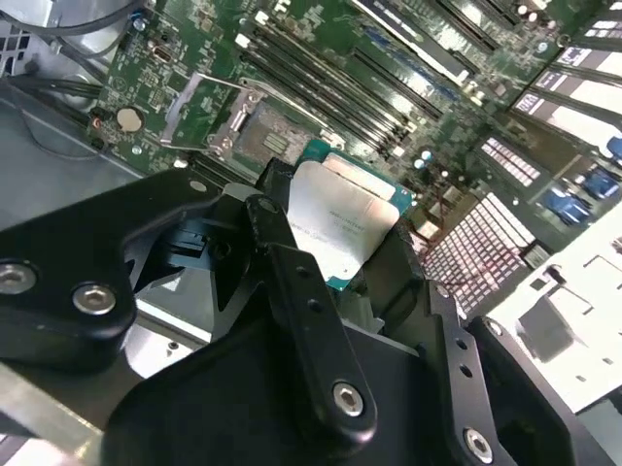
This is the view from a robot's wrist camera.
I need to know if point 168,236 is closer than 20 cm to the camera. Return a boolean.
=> true
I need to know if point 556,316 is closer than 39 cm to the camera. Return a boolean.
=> true
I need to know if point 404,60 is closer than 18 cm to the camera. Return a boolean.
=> false
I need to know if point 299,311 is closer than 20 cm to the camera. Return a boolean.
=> true
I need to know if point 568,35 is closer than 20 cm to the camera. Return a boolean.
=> false
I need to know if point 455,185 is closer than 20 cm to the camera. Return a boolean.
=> false
